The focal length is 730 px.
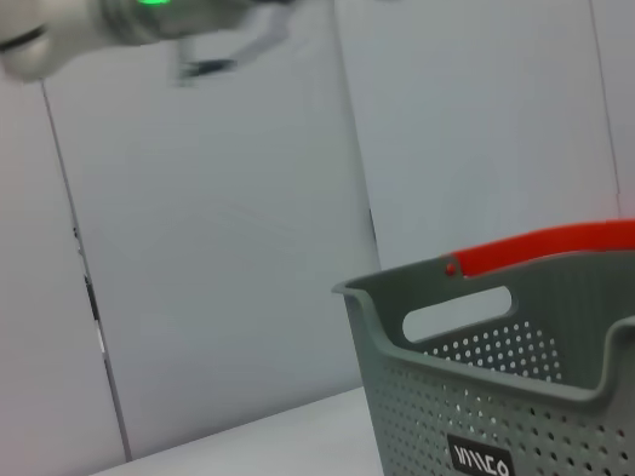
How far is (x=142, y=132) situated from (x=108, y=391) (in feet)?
1.040

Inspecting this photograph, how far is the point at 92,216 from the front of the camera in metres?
0.875

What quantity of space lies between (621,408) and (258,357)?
665 millimetres

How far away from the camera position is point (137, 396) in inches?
35.10

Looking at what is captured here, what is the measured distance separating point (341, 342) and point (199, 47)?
420 millimetres

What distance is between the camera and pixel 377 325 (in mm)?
487

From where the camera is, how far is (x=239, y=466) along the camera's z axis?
76.3cm

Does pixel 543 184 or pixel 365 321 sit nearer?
pixel 365 321

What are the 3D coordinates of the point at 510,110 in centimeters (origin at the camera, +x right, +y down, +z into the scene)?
(18.8, -12.4, 72.6)

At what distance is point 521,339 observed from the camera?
636 mm

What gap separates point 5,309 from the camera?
844 millimetres

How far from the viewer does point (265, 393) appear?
3.092 feet

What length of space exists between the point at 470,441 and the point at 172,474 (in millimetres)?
458

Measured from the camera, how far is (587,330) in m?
0.637

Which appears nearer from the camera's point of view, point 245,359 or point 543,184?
point 543,184

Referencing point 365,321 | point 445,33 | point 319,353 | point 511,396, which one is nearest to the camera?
point 511,396

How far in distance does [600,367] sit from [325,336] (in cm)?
40.5

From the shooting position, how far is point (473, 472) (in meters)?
0.422

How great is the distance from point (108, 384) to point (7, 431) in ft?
0.397

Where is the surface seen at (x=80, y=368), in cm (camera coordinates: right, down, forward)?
(-28.3, 15.6, 87.1)

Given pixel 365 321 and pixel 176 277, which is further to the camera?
pixel 176 277

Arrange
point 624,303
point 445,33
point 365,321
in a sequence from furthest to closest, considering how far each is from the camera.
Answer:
point 445,33
point 624,303
point 365,321

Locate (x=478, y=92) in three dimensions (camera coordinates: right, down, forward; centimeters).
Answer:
(16.4, -14.9, 76.1)
